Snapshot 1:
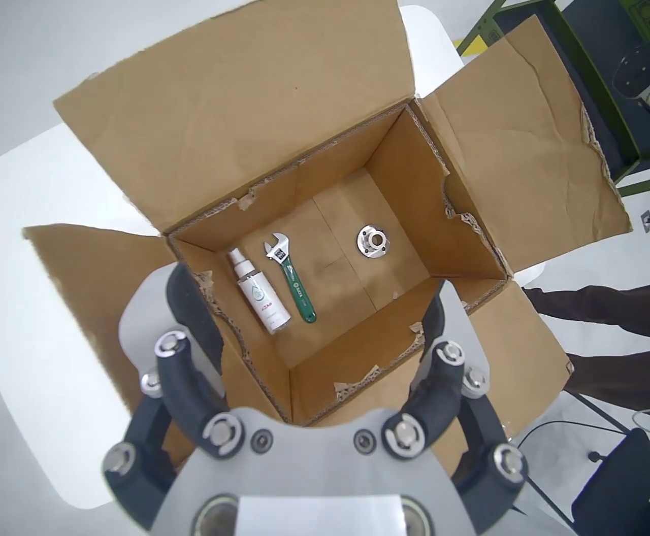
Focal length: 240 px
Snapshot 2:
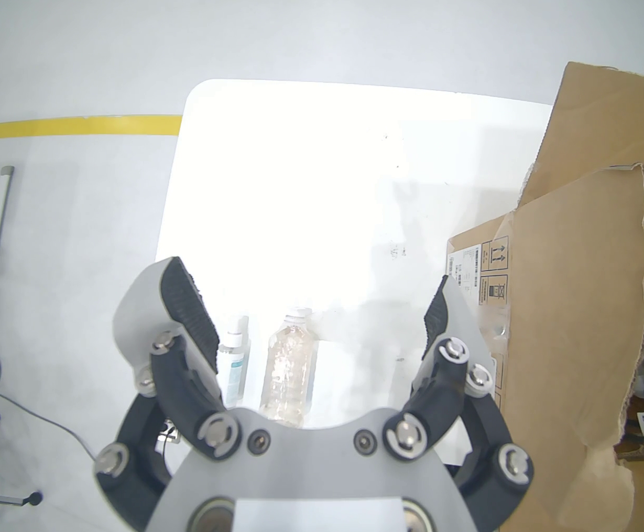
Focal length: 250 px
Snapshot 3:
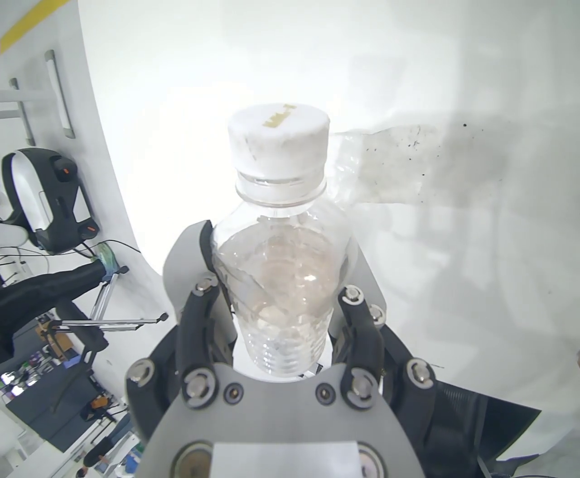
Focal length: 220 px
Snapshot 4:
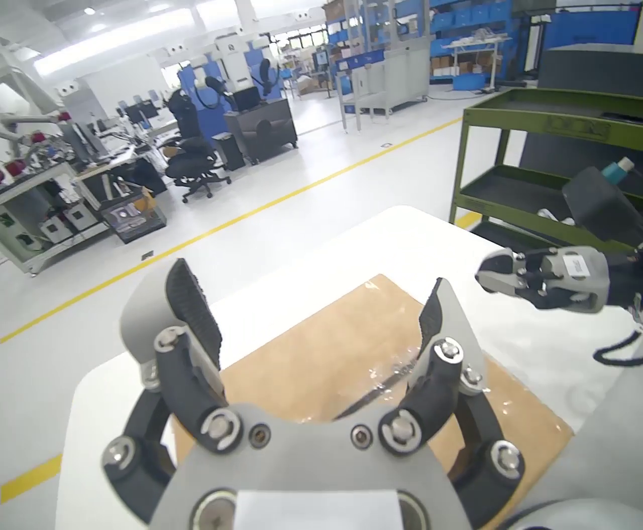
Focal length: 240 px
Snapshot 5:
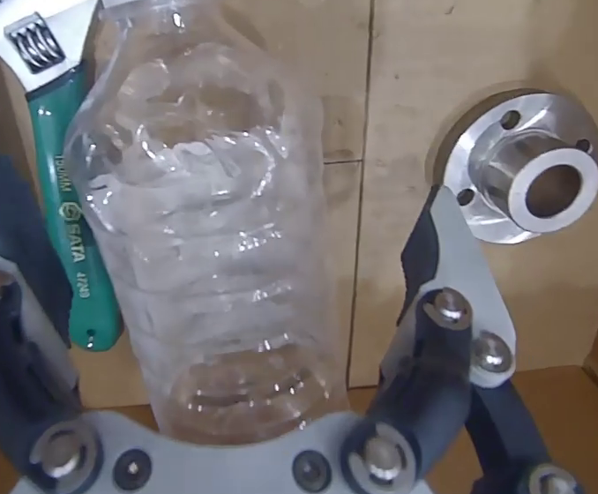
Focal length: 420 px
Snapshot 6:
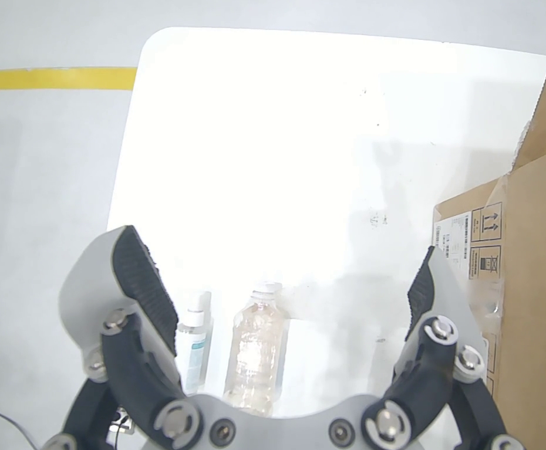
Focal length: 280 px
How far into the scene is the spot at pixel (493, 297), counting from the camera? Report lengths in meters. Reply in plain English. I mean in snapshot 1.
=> Close to 0.265 m.
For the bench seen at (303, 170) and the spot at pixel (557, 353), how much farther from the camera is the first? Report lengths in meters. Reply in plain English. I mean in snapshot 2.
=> It's 0.252 m farther away.
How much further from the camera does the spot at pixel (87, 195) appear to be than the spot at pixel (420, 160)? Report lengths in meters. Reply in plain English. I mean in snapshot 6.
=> It's 0.759 m farther away.
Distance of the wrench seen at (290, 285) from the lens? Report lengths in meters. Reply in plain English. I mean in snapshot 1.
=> Depth: 0.390 m.
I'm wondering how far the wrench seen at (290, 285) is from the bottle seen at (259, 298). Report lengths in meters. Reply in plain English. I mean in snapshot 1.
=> Around 0.058 m.
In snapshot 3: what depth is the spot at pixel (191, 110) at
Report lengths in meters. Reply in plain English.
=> Somewhere near 0.175 m.
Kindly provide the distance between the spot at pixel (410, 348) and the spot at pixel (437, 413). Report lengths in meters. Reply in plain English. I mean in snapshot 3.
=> roughly 0.142 m
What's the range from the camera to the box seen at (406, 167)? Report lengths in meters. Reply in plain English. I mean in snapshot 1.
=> I'd say 0.332 m.
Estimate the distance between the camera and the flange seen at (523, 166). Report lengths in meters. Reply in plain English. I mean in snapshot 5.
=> Its depth is about 0.139 m.
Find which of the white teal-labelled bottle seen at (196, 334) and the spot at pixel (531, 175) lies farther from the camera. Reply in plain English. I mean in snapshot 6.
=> Farther: the white teal-labelled bottle seen at (196, 334)
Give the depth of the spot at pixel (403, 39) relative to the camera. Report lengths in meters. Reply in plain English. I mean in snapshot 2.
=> 1.062 m or so.
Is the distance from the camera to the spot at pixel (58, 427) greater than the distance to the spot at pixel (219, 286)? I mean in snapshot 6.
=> Yes.
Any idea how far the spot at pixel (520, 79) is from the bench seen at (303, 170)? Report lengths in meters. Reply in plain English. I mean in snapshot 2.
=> ~1.257 m
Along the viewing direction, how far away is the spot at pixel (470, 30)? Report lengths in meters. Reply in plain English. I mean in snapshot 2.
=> 1.049 m.
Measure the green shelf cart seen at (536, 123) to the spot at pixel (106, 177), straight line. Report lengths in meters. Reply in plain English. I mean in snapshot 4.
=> 3.331 m or so.
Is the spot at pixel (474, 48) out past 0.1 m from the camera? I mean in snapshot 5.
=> Yes.
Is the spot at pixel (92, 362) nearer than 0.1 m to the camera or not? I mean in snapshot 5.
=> No.
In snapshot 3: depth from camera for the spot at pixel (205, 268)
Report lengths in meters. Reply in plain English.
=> 0.101 m or so.
